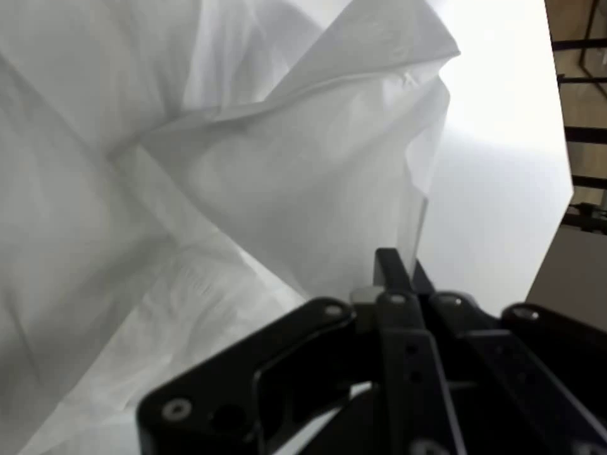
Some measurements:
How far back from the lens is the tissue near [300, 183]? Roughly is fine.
Seen from the camera, the tissue near [300, 183] lies at a depth of 7 inches.

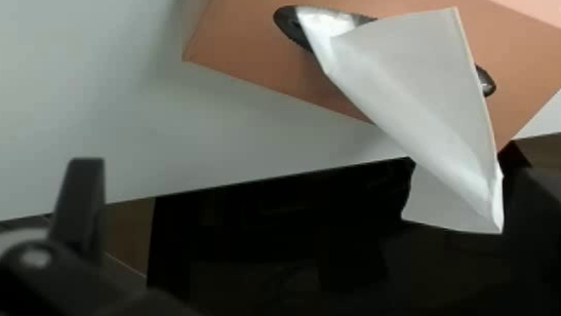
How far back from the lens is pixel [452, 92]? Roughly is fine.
Seen from the camera, pixel [452, 92] lies at a depth of 16 inches.

